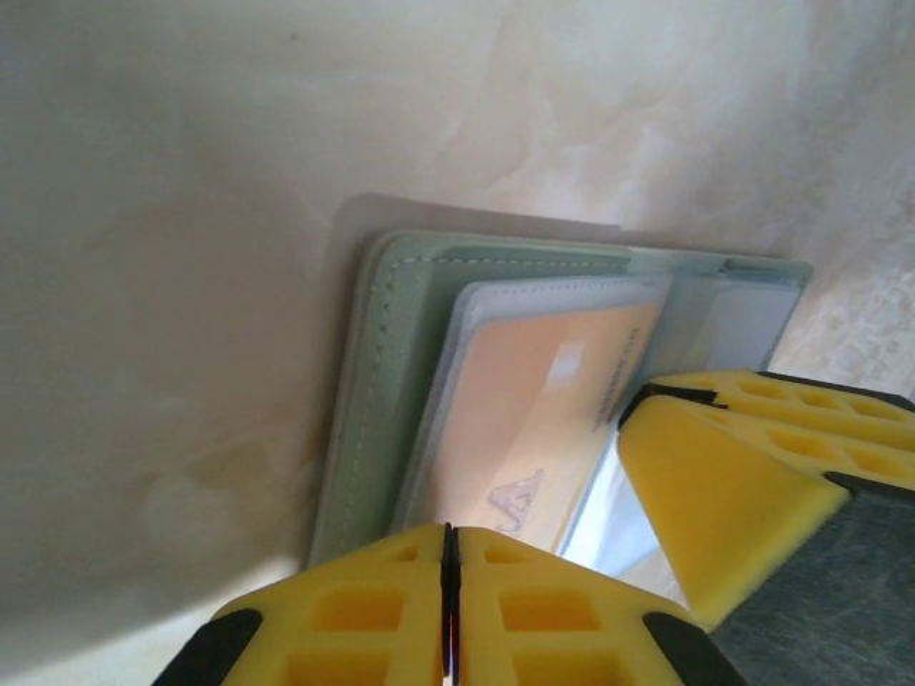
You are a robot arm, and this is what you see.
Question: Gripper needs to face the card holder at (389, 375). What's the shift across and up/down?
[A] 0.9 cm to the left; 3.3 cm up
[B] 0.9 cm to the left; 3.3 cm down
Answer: [A]

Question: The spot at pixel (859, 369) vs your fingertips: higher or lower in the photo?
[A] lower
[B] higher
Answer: [B]

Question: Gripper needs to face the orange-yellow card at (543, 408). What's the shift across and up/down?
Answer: 1.7 cm to the right; 1.6 cm up

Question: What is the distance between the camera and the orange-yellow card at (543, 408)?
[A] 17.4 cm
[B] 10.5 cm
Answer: [B]

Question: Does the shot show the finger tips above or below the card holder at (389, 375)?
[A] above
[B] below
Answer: [B]

